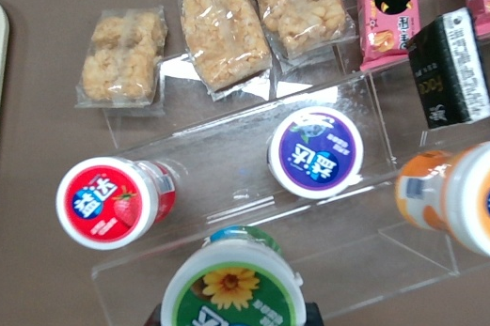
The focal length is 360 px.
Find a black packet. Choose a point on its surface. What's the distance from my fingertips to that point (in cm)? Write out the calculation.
Where the fingertips would meet: at (239, 317), depth ≈ 15.5 cm
Black packet: at (445, 60), depth ≈ 24.1 cm
Forward = object depth − fingertip depth = 24.1 − 15.5 = 8.6 cm
Right of the fingertips ≈ 13.2 cm
Down from the fingertips ≈ -14.2 cm
Distance = √(forward² + right² + down²) = √(8.6² + 13.2² + (-14.2)²) = 21.2 cm
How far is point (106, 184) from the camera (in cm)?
20.8
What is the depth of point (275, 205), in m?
0.381
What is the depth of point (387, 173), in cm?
37.5
